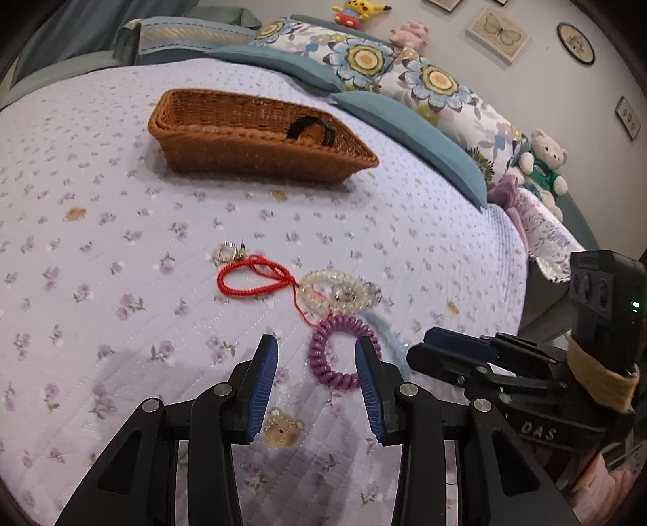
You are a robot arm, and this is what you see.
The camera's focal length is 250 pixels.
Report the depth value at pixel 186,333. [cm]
Its depth is about 13.1 cm.
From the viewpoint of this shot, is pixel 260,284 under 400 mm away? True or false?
True.
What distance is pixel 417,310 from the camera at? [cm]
It's roughly 23.6 cm from the lens.
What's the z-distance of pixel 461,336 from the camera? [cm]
It's roughly 16.1 cm from the lens.
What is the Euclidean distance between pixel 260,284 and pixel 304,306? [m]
0.036 m
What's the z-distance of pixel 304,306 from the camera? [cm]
About 18.3 cm.
